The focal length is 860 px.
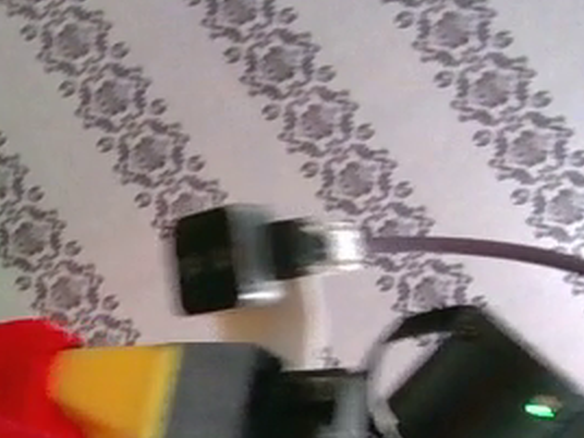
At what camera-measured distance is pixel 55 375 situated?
0.843 feet

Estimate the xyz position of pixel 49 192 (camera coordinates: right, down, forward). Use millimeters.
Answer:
(-217, -24, 750)

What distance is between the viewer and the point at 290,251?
336mm

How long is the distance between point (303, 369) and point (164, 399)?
0.090 metres

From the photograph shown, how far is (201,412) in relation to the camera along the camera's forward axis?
10.65 inches

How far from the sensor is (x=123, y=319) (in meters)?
0.760

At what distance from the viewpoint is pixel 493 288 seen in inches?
30.66

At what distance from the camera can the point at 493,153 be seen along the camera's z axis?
770 mm

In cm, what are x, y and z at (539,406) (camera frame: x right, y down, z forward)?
(8.7, 6.8, 32.1)

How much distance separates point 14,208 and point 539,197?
0.456 meters

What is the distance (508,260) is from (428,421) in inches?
18.25

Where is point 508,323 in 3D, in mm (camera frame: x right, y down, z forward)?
(185, 92, 782)

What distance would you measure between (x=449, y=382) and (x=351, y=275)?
0.435m

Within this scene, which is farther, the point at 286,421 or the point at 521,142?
the point at 521,142

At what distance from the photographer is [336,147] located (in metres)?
0.763

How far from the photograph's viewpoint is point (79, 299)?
2.483 ft

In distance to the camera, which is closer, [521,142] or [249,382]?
[249,382]

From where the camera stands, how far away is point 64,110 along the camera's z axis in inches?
29.41

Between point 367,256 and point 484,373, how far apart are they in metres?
0.441

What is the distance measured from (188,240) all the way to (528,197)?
49.1cm
